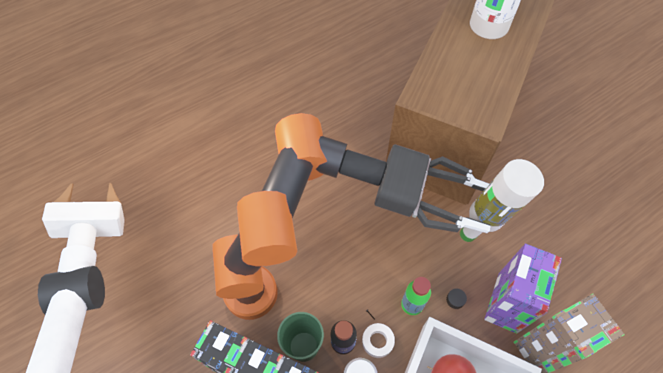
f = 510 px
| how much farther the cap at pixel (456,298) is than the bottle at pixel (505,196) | 230 millimeters |
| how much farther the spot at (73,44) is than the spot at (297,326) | 381 millimeters |
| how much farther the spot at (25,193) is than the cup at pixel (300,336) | 151 millimeters |
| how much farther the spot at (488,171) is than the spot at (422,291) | 251 millimeters |
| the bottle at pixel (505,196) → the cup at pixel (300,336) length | 460 millimeters |
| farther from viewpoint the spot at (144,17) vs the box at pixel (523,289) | the spot at (144,17) |
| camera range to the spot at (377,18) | 1339 millimeters |
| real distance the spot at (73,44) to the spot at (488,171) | 1074 millimeters |
